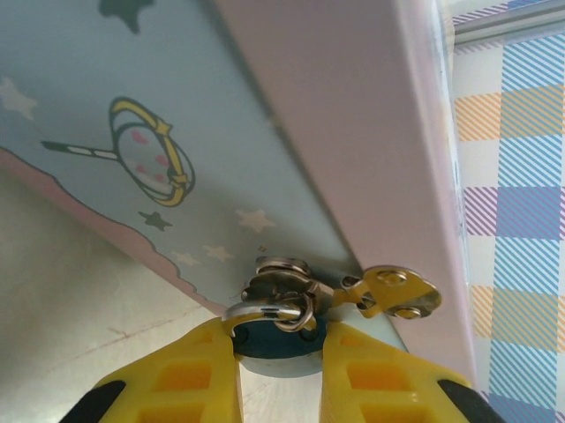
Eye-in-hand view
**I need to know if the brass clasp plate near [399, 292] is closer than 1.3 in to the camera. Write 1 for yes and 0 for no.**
0

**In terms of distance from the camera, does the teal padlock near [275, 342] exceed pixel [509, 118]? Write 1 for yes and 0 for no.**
0

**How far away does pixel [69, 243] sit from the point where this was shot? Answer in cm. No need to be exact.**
roughly 10 cm

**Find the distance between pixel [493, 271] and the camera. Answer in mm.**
roughly 596 mm

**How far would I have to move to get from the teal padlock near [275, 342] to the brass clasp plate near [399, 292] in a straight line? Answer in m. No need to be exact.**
roughly 0.03 m

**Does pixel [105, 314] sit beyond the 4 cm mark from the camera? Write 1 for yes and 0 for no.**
1

